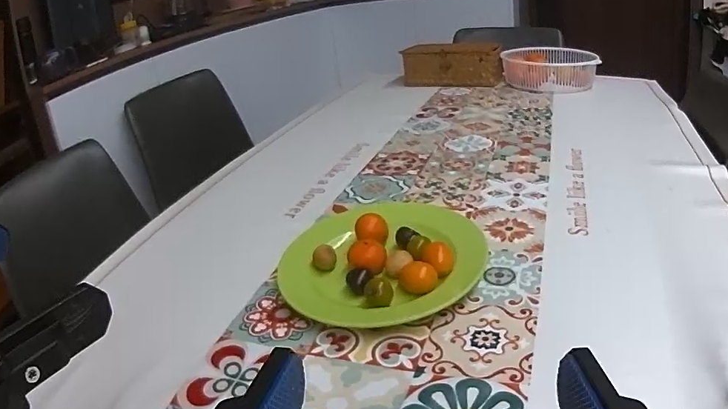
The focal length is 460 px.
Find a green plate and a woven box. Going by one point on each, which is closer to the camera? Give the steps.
Green plate: at (319, 296), depth ≈ 43.6 cm
Woven box: at (430, 65), depth ≈ 115.9 cm
Comparison: 43.6 < 115.9
Closer to the camera: green plate
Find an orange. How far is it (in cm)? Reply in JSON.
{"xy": [417, 279], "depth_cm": 42.7}
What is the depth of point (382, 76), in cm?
136.2
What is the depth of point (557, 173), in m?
0.659
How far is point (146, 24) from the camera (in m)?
1.389
